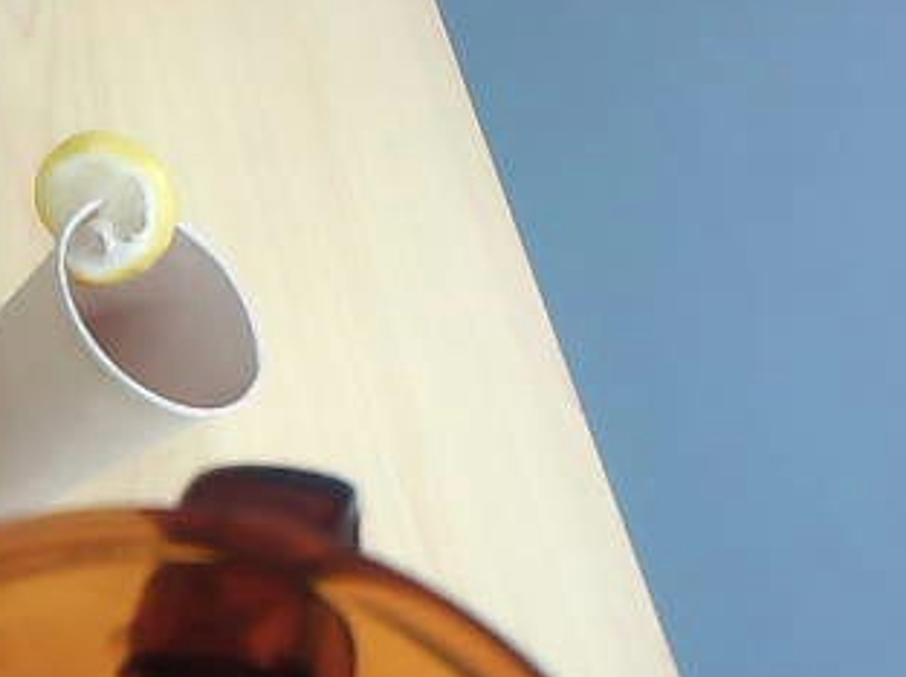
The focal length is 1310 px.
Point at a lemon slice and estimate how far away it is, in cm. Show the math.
Position in the image: (99, 166)
Endpoints: (69, 137), (145, 267)
Size in the image = √((145 - 69)² + (267 - 137)²) = 151 px
Physical size ≈ 4.3 cm
Depth = focal length × physical size / size in the image = 1310 × 4.3 / 151 = 37.3 cm
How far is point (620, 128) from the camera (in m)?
2.140
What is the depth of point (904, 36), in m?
1.818
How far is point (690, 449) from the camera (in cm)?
189.1
